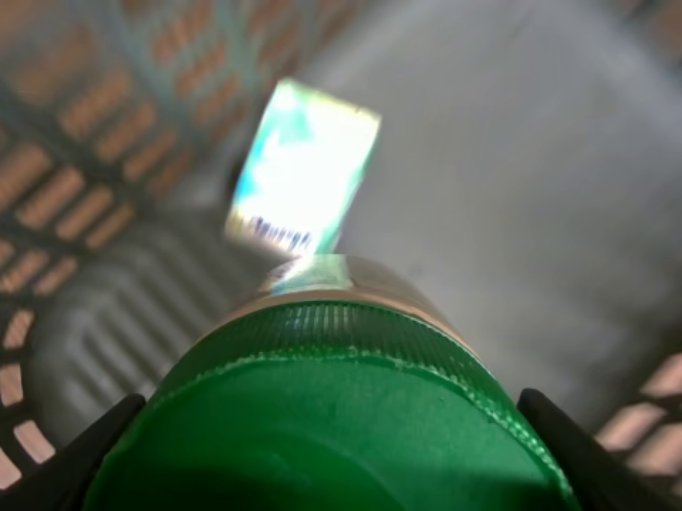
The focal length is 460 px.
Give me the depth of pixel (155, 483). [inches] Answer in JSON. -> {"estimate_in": 2.4}
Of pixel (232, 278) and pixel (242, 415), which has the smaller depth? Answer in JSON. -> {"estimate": "pixel (242, 415)"}
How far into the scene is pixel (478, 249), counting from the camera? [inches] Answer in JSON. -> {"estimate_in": 9.7}
